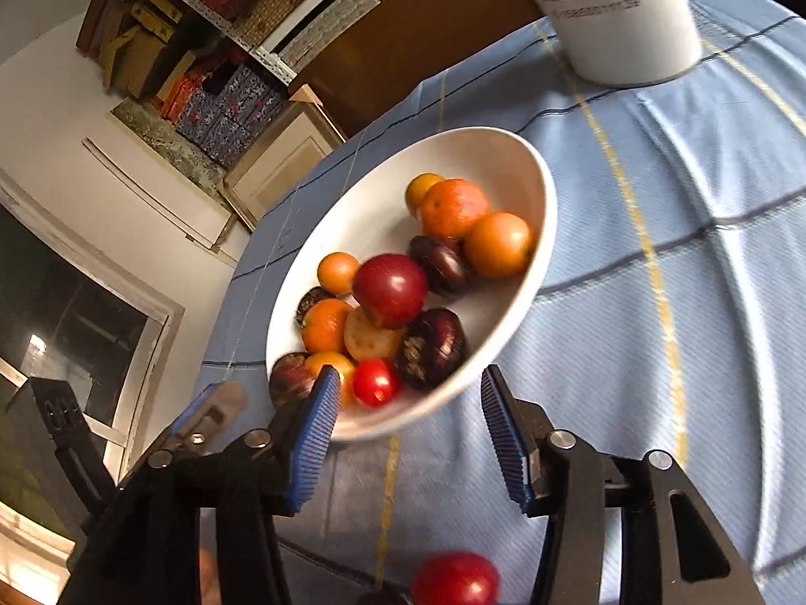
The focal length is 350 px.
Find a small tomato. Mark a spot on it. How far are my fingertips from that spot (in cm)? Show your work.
Where the fingertips would meet: pixel (415, 381), depth ≈ 12.9 cm
Small tomato: pixel (374, 381), depth ≈ 18.4 cm
Ahead = object depth - fingertip depth = 18.4 - 12.9 = 5.5 cm
Right of the fingertips ≈ -2.2 cm
Down from the fingertips ≈ 1.5 cm
Straight-line distance = sqrt(ahead^2 + right^2 + down^2) = sqrt(5.5^2 + (-2.2)^2 + 1.5^2) = 6.1 cm
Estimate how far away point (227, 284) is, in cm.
135.8
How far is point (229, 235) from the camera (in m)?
1.41
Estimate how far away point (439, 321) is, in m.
0.18
